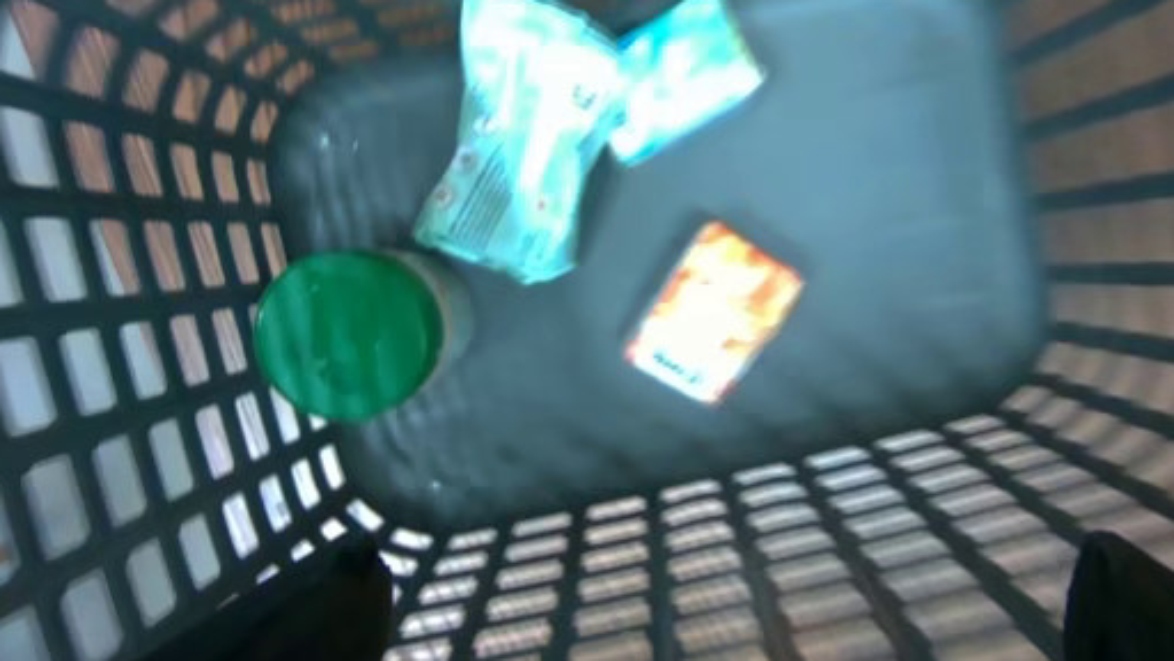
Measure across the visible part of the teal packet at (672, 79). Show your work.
Physical size: about 5.1 cm
Edge pixels: (641, 27), (701, 128)
Apparent size = sqrt((701 - 641)^2 + (128 - 27)^2) = 117 px
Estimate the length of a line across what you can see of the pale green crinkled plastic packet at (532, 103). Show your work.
Physical size: about 11.9 cm
Edge pixels: (497, 270), (554, 3)
Apparent size = sqrt((554 - 497)^2 + (270 - 3)^2) = 273 px
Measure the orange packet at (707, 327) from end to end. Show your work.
Physical size: about 7.4 cm
Edge pixels: (672, 384), (758, 249)
Apparent size = sqrt((758 - 672)^2 + (384 - 249)^2) = 160 px
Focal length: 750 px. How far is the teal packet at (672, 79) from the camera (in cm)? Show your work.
Distance = focal length * physical size / apparent size = 750 * 5.1 / 117 = 32.7 cm
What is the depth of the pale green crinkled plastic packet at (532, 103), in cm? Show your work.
Distance = focal length * physical size / apparent size = 750 * 11.9 / 273 = 32.7 cm
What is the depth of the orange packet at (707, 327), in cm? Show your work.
Distance = focal length * physical size / apparent size = 750 * 7.4 / 160 = 34.7 cm
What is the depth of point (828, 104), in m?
0.372
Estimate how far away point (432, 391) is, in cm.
37.3
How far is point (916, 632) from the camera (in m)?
0.222
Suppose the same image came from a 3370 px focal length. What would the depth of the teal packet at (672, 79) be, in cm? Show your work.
Distance = focal length * physical size / apparent size = 3370 * 5.1 / 117 = 146.9 cm
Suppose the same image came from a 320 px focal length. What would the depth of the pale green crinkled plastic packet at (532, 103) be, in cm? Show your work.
Distance = focal length * physical size / apparent size = 320 * 11.9 / 273 = 13.9 cm
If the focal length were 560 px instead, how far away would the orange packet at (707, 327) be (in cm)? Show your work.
Distance = focal length * physical size / apparent size = 560 * 7.4 / 160 = 25.9 cm
